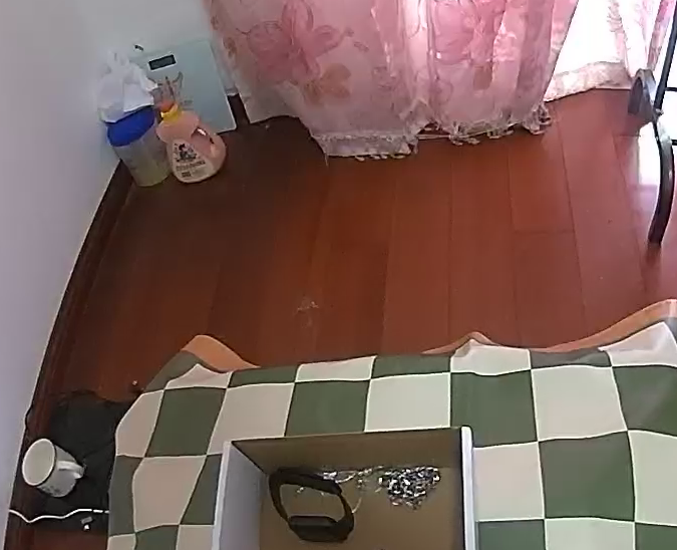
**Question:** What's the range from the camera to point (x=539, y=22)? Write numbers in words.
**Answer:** One hundred fourteen centimetres.

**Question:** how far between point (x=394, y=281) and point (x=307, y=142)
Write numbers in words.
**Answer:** Fifty-two centimetres.

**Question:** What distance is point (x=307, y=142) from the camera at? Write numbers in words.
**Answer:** One hundred fifty-two centimetres.

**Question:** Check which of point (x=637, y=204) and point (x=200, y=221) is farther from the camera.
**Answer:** Point (x=200, y=221).

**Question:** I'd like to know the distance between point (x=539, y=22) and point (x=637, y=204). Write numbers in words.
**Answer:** Forty-three centimetres.

